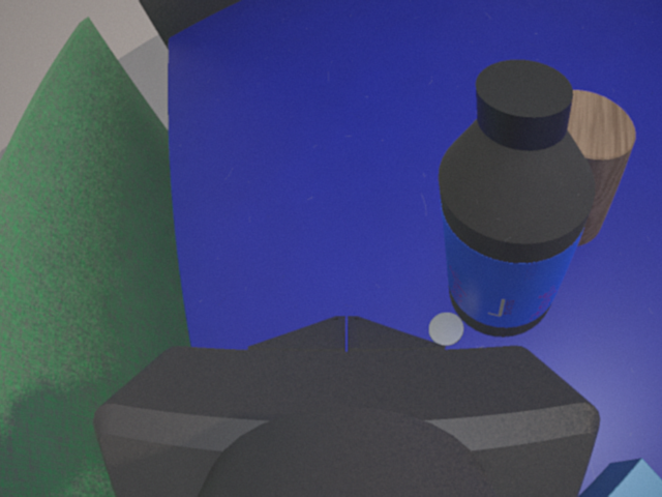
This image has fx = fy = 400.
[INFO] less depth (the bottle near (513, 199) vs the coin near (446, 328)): the bottle
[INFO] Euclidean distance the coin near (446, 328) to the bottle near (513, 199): 105 mm
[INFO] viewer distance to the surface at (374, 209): 261 mm
